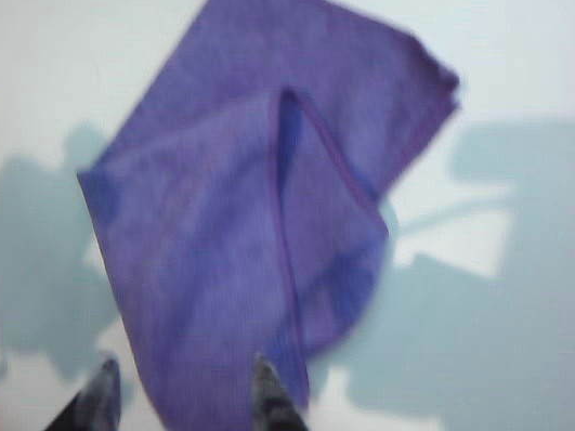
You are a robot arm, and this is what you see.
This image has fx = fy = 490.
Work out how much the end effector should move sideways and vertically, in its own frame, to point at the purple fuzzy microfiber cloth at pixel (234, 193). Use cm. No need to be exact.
1 cm to the right, 5 cm down.

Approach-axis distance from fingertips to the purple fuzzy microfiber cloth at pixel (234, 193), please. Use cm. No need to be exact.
13 cm.

